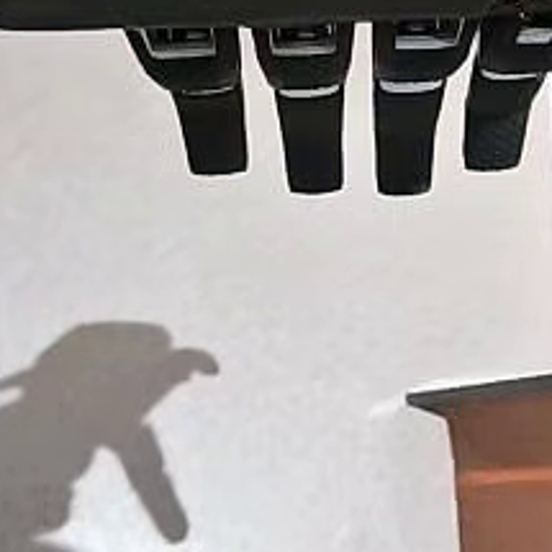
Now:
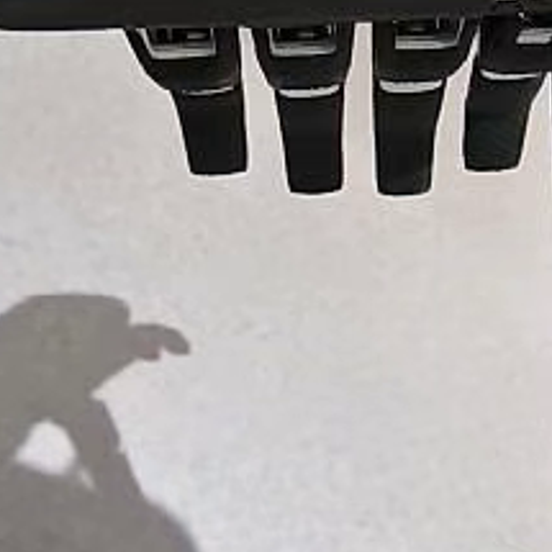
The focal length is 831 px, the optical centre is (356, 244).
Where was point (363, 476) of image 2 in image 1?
[298, 337]
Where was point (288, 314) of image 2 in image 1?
[176, 228]
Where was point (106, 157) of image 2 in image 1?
out of view
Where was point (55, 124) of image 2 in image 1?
out of view
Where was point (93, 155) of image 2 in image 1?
out of view
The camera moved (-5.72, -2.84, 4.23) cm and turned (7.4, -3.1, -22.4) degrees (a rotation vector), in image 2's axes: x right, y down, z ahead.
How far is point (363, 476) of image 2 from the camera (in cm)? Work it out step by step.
Match in image 1: (298, 337)
Lens distortion: small
Corrected for the turn = (298, 337) rotated by (-7.4, 3.1, 22.4) degrees = (289, 423)
Shift in x = 289 − 363 = -74 px
Pixels from centre = 289 − 356 = -67 px
Depth = (focal length × move right − pixels from centre × move ahead) ÷ shift = (831 × (-5.72) − (-67) × 4.23) ÷ (-74) = (-4753.32 − (-283.41)) ÷ (-74) = -4469.91 ÷ (-74) = 60.4 cm
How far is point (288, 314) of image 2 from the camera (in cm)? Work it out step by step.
Match in image 1: (176, 228)
Lens distortion: small
Corrected for the turn = (176, 228) rotated by (-7.4, 3.1, 22.4) degrees = (220, 274)
Shift in x = 220 − 288 = -68 px
Pixels from centre = 220 − 356 = -136 px
Depth = (focal length × move right − pixels from centre × move ahead) ÷ shift = (831 × (-5.72) − (-136) × 4.23) ÷ (-68) = (-4753.32 − (-575.28)) ÷ (-68) = -4178.04 ÷ (-68) = 61.4 cm
